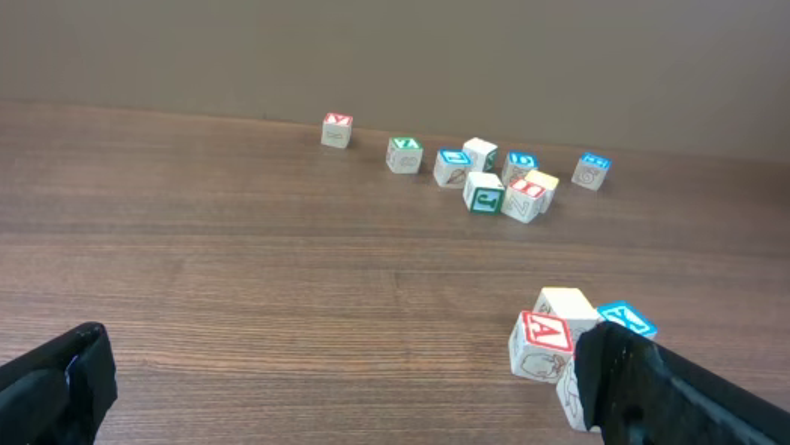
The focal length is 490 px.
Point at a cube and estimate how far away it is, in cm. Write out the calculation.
Pixel: (538, 344)
Edge pixels: (534, 379), (546, 316)
Span in the image = sqrt((546 - 534)**2 + (379 - 316)**2) = 64 px
Physical span ~ 4.0 cm
Distance = focal length * physical span / span in the image = 490 * 4.0 / 64 = 30.6 cm
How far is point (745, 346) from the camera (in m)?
0.358
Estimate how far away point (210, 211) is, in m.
0.427
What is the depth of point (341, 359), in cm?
30.4
